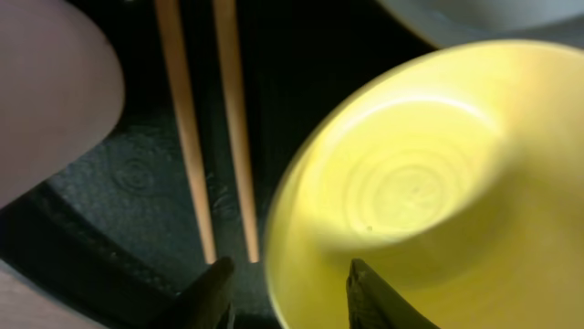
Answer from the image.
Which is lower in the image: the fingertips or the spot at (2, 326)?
The spot at (2, 326).

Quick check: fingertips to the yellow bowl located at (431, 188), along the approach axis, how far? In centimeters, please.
~4.3 cm.

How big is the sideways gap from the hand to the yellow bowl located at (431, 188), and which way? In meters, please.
0.063 m right.

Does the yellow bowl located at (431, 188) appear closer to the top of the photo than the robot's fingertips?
Yes.

